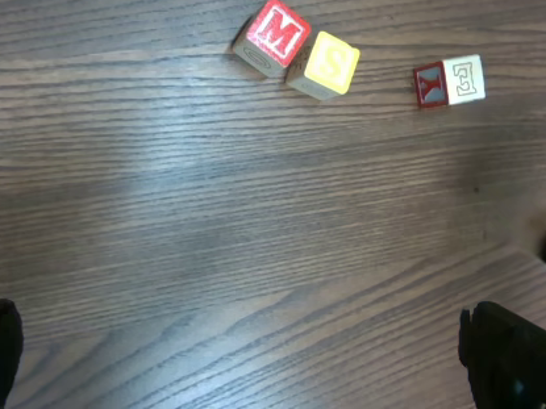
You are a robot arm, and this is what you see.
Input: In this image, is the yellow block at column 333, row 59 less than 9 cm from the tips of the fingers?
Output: no
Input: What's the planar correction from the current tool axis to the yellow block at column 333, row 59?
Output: right by 5.7 cm, then up by 2.1 cm
